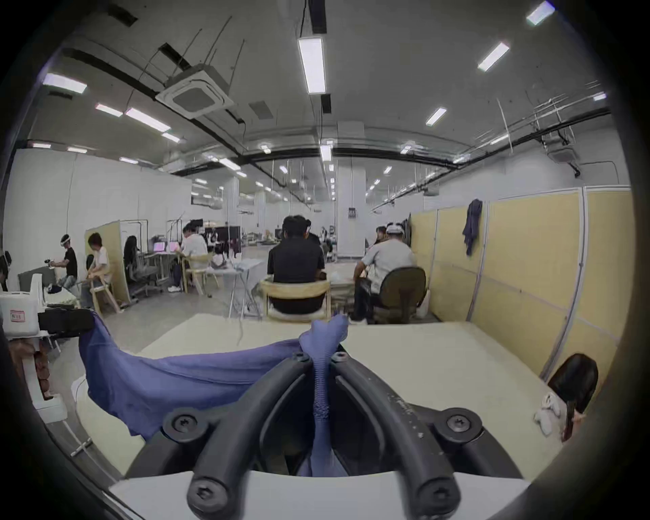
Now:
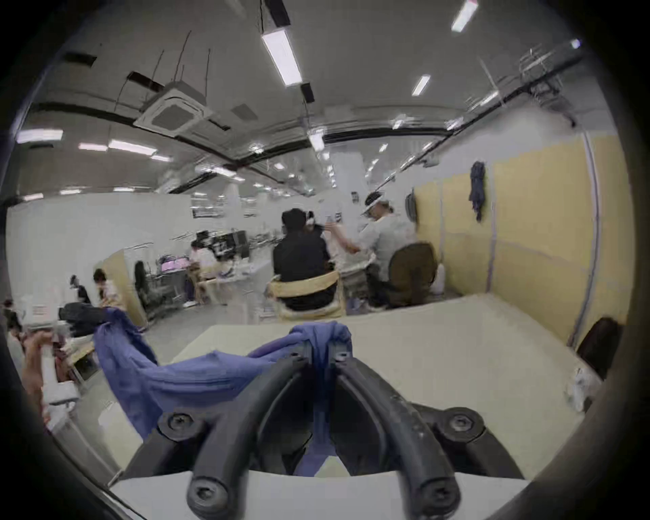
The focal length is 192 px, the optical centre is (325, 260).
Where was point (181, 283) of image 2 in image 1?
[168, 267]
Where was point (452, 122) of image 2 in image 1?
[458, 156]
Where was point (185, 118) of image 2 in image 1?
[205, 103]
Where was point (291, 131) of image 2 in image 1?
[303, 138]
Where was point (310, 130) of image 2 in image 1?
[322, 140]
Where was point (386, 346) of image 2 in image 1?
[369, 357]
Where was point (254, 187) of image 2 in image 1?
[255, 185]
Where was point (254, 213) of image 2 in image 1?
[249, 210]
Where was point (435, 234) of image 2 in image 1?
[425, 261]
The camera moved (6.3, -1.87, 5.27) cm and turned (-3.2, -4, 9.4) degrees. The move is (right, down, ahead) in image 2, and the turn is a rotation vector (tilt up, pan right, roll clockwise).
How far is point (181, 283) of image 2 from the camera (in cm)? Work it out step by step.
Match in image 1: (168, 267)
Lens distortion: too large to triangulate
Depth ≈ 353.9 cm
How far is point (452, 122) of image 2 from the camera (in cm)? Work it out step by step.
Match in image 1: (458, 156)
Lens distortion: too large to triangulate
Depth ≈ 501.5 cm
